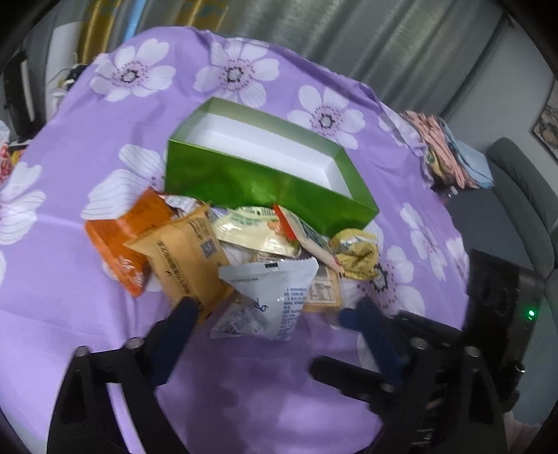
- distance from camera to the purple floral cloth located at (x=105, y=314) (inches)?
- Roughly 5.1 in.
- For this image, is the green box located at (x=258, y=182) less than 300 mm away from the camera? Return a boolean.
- True
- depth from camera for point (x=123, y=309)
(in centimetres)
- About 14.1 cm.
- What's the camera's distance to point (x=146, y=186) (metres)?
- It's about 0.227 m away.
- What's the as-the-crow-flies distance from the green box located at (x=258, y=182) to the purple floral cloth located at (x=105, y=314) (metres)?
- I get 0.201 m.
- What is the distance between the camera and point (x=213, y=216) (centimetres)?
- I'd say 22.7 cm.
